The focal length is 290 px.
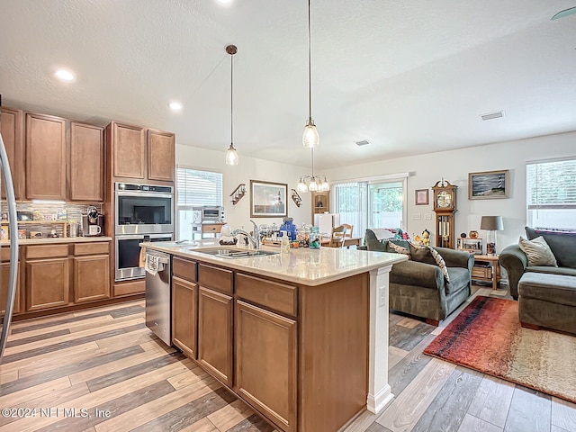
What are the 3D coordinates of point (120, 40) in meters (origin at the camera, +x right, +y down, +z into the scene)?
(-1.41, -1.48, 2.46)

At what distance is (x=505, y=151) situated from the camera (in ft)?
16.4

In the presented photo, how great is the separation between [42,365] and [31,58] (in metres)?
2.67

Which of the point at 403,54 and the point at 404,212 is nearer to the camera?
the point at 403,54

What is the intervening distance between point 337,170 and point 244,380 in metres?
6.18

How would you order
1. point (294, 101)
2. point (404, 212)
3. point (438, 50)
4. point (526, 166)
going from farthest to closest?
point (404, 212)
point (526, 166)
point (294, 101)
point (438, 50)

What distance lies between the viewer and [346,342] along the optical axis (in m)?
1.71

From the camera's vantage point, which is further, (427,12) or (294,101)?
(294,101)

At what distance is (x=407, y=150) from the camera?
575cm

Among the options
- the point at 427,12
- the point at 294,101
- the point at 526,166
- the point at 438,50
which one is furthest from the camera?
the point at 526,166

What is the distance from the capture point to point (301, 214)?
24.6ft

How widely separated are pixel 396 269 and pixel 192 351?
226 cm

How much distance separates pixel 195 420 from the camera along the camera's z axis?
177cm

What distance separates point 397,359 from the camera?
246 cm

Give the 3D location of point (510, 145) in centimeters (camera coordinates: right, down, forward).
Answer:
(376, -119, 495)

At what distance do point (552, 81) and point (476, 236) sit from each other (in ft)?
9.12

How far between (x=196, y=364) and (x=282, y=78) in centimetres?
290

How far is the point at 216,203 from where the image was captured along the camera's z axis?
568 cm

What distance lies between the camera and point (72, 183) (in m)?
3.78

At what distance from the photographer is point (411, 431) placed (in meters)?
1.66

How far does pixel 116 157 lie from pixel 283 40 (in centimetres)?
275

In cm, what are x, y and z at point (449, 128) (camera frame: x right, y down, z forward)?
(246, -134, 446)

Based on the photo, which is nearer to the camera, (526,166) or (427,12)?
(427,12)
